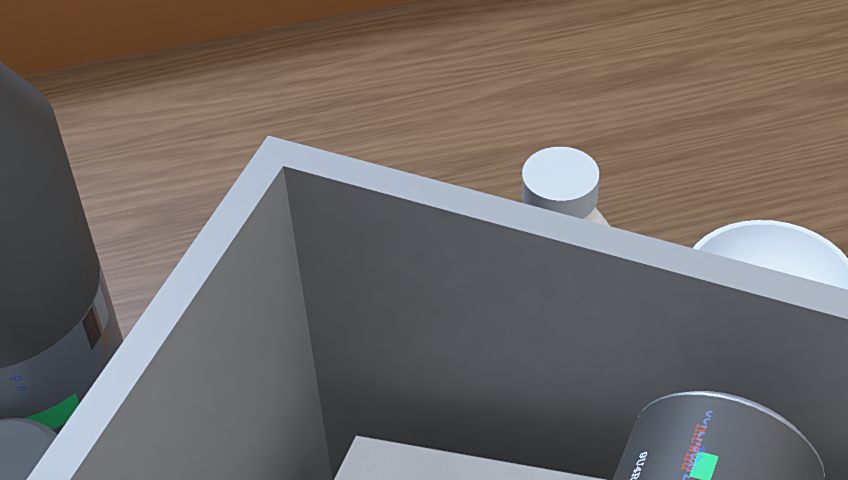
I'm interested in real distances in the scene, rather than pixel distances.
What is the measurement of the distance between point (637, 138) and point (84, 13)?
342 mm

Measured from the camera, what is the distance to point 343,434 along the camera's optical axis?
0.66 m

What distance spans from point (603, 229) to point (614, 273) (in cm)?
1.6

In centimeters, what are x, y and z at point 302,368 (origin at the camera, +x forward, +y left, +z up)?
(61.9, 5.1, -5.3)

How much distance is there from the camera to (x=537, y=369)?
571mm

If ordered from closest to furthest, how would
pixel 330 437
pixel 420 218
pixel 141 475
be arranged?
pixel 141 475 < pixel 420 218 < pixel 330 437

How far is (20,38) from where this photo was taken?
0.91 m

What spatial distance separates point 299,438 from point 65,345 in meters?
0.11

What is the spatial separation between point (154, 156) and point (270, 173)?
1.136ft

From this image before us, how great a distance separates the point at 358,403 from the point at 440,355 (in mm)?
65

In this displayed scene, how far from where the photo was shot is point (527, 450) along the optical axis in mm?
613

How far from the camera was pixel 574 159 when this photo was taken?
1.930 feet

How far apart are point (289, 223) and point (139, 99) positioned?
37.2 centimetres

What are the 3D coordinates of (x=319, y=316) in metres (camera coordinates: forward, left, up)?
(0.605, 0.042, -0.031)

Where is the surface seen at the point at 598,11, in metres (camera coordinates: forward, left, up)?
(0.946, -0.111, 0.145)

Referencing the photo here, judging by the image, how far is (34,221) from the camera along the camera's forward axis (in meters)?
0.54

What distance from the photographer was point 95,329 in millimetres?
598

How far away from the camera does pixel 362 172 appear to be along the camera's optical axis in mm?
541

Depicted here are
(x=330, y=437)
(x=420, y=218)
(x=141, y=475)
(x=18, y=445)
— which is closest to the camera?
(x=141, y=475)

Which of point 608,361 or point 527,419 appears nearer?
point 608,361

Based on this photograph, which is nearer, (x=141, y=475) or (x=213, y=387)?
(x=141, y=475)

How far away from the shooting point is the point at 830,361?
1.649 ft

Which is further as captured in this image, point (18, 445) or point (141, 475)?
point (18, 445)
